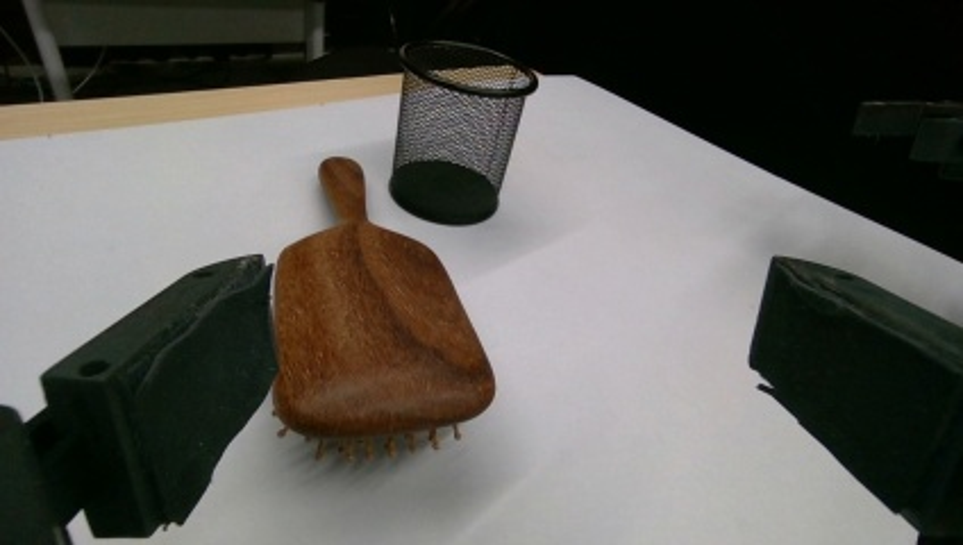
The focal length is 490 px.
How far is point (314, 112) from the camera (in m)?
0.435
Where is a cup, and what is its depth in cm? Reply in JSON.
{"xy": [466, 87], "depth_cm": 28.3}
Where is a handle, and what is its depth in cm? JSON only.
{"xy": [339, 171], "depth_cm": 32.2}
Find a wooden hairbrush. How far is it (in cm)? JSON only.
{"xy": [387, 378], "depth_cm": 17.3}
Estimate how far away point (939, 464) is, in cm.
6.1
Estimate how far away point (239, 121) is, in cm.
39.7
